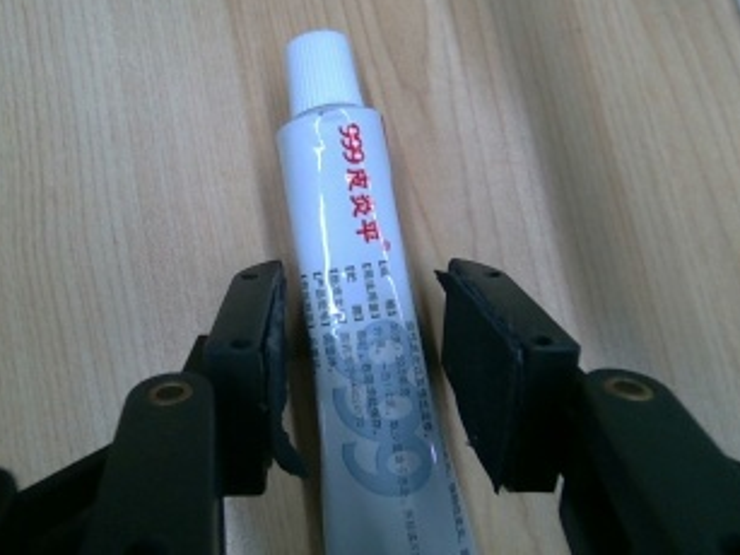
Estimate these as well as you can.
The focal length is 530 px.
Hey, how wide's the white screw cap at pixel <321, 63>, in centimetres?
1.3 cm
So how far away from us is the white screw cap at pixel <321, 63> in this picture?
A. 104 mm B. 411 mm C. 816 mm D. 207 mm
A.
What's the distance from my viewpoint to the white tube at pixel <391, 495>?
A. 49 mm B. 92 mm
B.
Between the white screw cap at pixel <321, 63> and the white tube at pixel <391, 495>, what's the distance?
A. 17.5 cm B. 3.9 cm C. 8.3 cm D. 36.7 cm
C.
